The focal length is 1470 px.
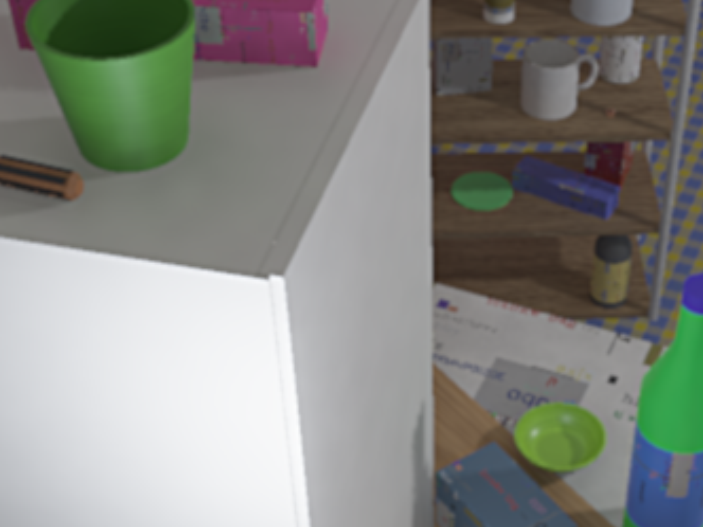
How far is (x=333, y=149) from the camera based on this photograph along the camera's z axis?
83.2 centimetres

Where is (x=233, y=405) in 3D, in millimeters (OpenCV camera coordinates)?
(-65, 79, 817)

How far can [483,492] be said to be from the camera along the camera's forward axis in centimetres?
126.7

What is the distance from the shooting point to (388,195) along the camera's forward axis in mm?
951

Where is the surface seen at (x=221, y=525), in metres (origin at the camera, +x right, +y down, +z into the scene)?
(-0.079, 0.159, 0.891)

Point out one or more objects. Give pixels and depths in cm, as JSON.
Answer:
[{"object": "cup", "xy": [128, 92], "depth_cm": 78.0}, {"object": "bottle", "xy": [678, 437], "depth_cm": 117.3}]

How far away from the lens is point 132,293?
0.78 m

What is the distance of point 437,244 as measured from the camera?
2711 mm

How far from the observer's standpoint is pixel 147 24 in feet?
2.75

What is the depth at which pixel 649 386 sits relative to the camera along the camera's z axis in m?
1.18

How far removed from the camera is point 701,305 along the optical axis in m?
1.11
